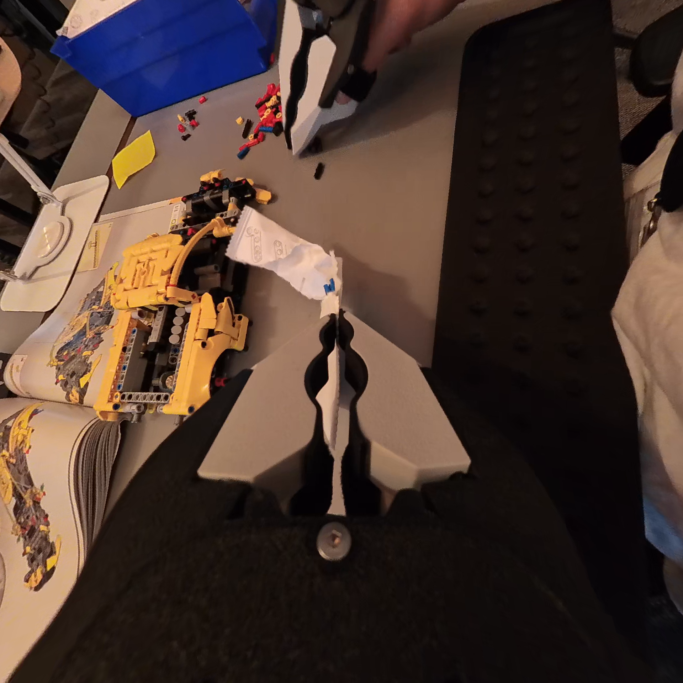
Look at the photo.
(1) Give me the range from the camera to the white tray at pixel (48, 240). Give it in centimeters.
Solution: Roughly 43.1 cm.
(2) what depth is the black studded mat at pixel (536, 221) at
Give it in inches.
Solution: Roughly 7.0 in.
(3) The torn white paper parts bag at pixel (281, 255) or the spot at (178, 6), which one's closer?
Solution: The torn white paper parts bag at pixel (281, 255).
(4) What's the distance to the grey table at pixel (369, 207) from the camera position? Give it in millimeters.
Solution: Roughly 253 mm.
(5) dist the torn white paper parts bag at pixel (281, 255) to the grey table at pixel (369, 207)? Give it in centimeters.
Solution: Roughly 10.1 cm.
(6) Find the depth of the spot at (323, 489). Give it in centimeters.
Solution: Roughly 19.8 cm.
